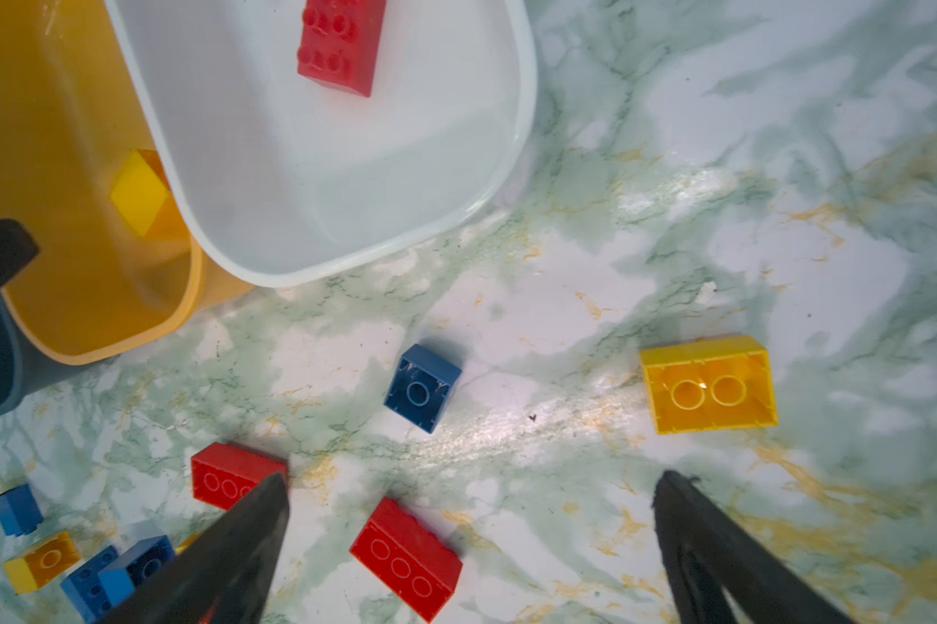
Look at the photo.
The long red lego at (396,548) is the target. How far do I shift sideways and vertically to align in mm? Answer: Left 41 mm, then down 150 mm
Horizontal alignment with the yellow brick at (709,378) requires moving which way, left or right? Answer: Right
Estimate the distance from the camera to the blue brick at (423,383). Give it in mm. Answer: 202 mm
Question for the scene: gripper goes 200 mm ahead in its facing direction — is the yellow brick at (709,378) still beyond it? Write 1 for yes and 0 for no. Answer: 0
